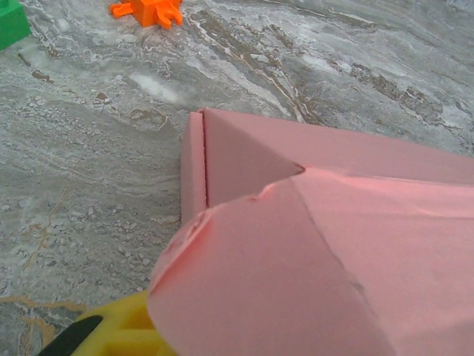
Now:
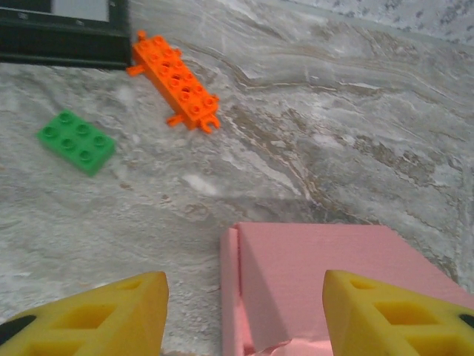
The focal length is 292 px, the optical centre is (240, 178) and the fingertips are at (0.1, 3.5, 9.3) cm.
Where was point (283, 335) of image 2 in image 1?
[287, 172]
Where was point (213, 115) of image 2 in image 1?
[174, 6]
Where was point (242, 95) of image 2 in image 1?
[213, 2]
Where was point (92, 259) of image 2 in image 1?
out of view
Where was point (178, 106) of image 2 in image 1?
out of view
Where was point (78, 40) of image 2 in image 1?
out of view
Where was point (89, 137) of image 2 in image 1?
out of view
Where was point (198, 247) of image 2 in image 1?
[148, 163]
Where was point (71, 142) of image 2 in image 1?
out of view
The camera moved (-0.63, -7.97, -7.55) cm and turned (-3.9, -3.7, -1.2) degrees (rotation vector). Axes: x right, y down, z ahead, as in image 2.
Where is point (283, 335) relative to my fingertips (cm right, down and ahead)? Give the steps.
In image 1: (287, 172)
Lens distortion: small
Corrected for the turn = (287, 172) rotated by (3.9, 3.7, 1.2) degrees = (307, 153)
Shift in y = 153 - 335 = -182 px
Pixels from centre = 153 - 178 = -25 px
Depth = (focal length * move down - pixels from centre * move ahead) / shift = (292 * (-7.97) - (-25) * (-7.55)) / (-182) = (-2327.24 - 188.75) / (-182) = -2515.99 / (-182) = 13.8 cm
Right of the camera = (x - centre x) * depth / focal length = (283 - 240) * 13.8 / 292 = 2.0 cm
Down from the camera = (y - centre y) * depth / focal length = (335 - 178) * 13.8 / 292 = 7.4 cm
From the fingertips = (right, down, depth) - fingertips = (2.0, 7.4, 13.8) - (0.1, 3.5, 9.3) = (1.9, 3.9, 4.5) cm
Between the fingers? no
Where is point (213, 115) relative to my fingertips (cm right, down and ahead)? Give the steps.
In image 1: (174, 6)
Lens distortion: small
Corrected for the turn = (174, 6) rotated by (3.9, 3.7, 1.2) degrees = (195, -21)
Shift in y = -21 - 115 = -136 px
Pixels from centre = -21 - 178 = -199 px
Depth = (focal length * move down - pixels from centre * move ahead) / shift = (292 * (-7.97) - (-199) * (-7.55)) / (-136) = (-2327.24 - 1502.45) / (-136) = -3829.69 / (-136) = 28.2 cm
Right of the camera = (x - centre x) * depth / focal length = (213 - 240) * 28.2 / 292 = -2.6 cm
Down from the camera = (y - centre y) * depth / focal length = (115 - 178) * 28.2 / 292 = -6.1 cm
From the fingertips = (right, down, depth) - fingertips = (-2.6, -6.1, 28.2) - (0.1, 3.5, 9.3) = (-2.7, -9.6, 18.9) cm
Between the fingers? no
